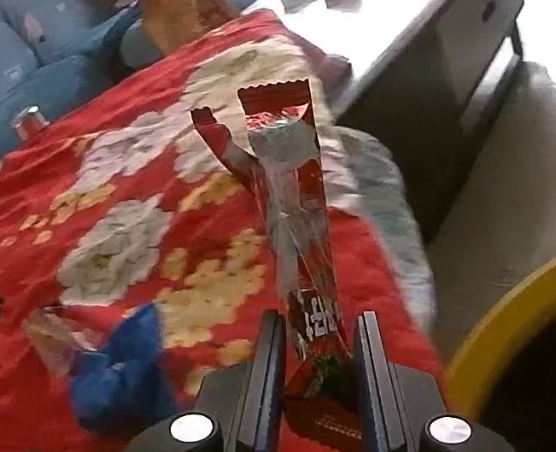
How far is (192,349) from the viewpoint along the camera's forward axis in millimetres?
262

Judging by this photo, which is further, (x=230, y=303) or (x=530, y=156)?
(x=530, y=156)

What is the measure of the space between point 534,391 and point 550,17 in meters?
1.644

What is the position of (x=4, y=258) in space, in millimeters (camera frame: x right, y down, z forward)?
(-264, 34, 456)

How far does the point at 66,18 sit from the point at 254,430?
3020 millimetres

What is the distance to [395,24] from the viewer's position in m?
0.878

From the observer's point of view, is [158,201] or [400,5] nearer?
[158,201]

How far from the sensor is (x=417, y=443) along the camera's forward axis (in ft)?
0.255

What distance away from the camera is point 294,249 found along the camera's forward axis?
0.408 feet

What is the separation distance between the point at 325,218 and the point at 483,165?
3.664ft

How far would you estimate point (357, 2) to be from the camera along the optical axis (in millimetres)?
1058

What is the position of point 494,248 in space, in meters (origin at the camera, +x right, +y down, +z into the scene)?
(0.417, 0.046, 0.957)

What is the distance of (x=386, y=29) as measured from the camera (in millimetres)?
880

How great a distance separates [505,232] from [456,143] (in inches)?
8.50

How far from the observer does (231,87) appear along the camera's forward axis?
0.510 meters

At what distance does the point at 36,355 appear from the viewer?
0.325m

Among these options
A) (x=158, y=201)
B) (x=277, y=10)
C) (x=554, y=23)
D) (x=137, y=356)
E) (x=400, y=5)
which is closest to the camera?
(x=137, y=356)

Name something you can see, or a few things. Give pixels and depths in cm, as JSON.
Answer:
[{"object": "red wrapper", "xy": [297, 185], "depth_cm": 13.3}]
